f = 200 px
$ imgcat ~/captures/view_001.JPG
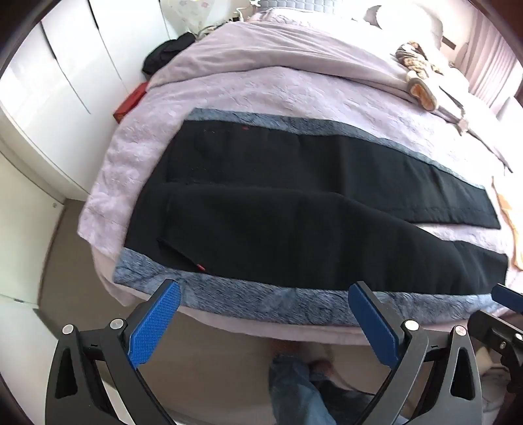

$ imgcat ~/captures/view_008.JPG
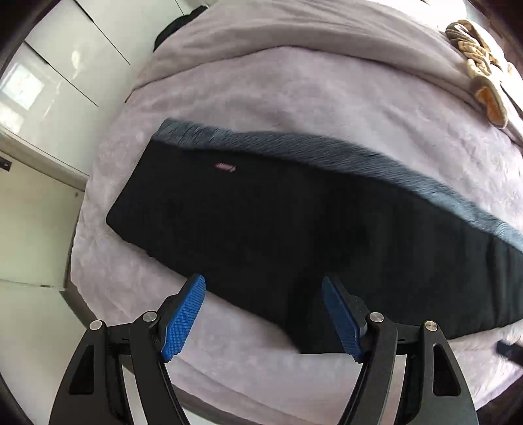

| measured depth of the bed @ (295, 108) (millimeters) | 216 |
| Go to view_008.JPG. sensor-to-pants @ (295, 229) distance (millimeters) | 183 |
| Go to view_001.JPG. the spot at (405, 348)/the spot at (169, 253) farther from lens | spot at (169, 253) |
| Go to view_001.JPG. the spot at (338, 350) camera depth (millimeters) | 682 |
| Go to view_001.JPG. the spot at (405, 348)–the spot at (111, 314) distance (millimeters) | 1185 |
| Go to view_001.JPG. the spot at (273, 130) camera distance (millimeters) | 323 |
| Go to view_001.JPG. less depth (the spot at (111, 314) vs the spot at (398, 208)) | spot at (398, 208) |
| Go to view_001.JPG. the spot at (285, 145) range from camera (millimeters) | 309 |
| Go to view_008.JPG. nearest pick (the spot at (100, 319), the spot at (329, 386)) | spot at (329, 386) |
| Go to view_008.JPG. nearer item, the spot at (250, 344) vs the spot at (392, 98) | spot at (250, 344) |
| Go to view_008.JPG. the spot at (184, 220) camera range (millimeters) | 211 |
